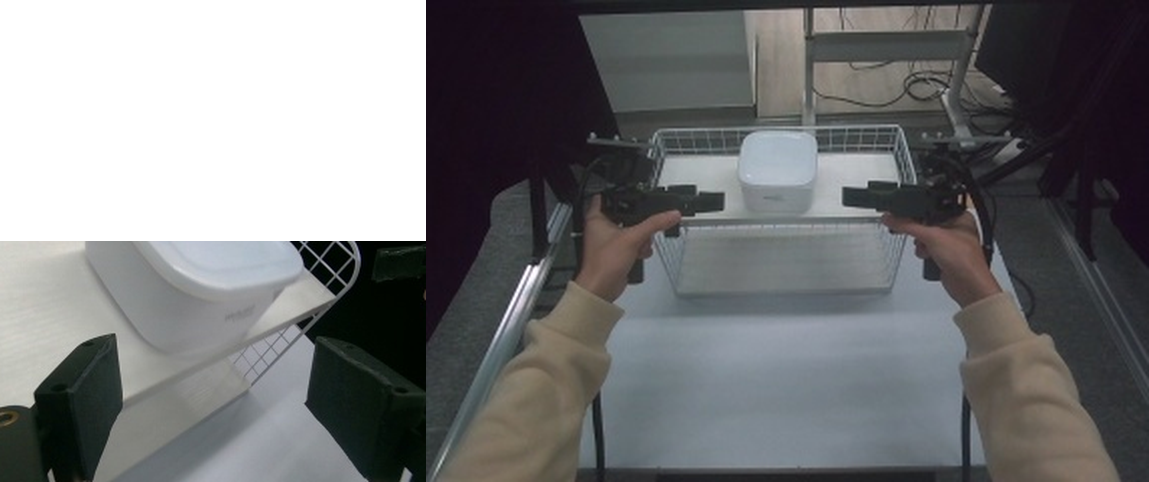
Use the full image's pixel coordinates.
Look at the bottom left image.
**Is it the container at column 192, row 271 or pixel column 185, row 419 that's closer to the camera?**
the container at column 192, row 271

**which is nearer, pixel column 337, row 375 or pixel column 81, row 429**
pixel column 81, row 429

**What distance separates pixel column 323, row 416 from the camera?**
102 millimetres

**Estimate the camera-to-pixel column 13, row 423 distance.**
66 millimetres

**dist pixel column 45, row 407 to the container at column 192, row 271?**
102 millimetres

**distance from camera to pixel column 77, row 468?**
75 millimetres

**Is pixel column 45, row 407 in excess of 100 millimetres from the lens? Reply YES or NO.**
NO

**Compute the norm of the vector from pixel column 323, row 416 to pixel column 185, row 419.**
312 millimetres

